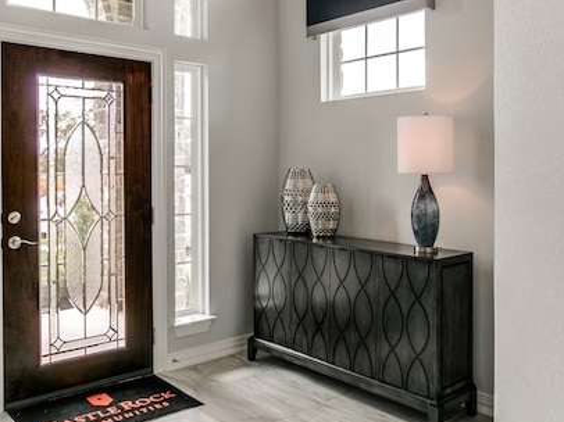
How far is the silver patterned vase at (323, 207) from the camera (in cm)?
352.9
